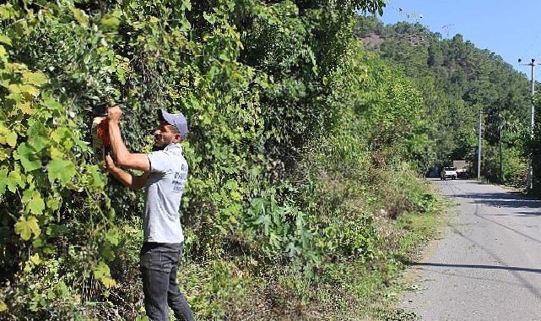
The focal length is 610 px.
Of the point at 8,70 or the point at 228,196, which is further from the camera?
the point at 228,196

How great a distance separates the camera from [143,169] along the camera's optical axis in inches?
150

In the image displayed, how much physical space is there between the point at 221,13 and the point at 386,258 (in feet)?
18.5

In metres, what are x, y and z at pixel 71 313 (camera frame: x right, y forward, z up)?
(-1.38, 4.20, -1.06)

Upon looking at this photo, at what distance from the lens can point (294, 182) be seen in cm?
881

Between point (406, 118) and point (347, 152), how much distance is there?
1310 centimetres

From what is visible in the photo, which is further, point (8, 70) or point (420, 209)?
point (420, 209)

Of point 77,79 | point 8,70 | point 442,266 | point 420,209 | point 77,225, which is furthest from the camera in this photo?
point 420,209

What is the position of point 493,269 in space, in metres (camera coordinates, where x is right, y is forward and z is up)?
(3.85, 10.47, -1.88)

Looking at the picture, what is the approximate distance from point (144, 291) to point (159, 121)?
1266 mm

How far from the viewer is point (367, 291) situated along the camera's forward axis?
775 cm

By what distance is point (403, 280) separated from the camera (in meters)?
9.30

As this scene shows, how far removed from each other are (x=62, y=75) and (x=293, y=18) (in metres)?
4.74

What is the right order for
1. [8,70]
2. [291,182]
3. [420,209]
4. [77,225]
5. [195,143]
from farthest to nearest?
[420,209] → [291,182] → [195,143] → [77,225] → [8,70]

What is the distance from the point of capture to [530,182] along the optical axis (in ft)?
134

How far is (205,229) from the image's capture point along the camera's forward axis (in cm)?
586

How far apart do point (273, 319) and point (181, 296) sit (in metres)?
1.64

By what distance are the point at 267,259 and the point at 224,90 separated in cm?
205

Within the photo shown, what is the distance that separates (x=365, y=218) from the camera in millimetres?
10609

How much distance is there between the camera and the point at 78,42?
3.66 metres

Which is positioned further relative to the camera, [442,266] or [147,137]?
[442,266]

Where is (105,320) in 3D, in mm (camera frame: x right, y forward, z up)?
(-1267, 4637, -1225)

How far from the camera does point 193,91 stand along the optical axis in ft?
17.4
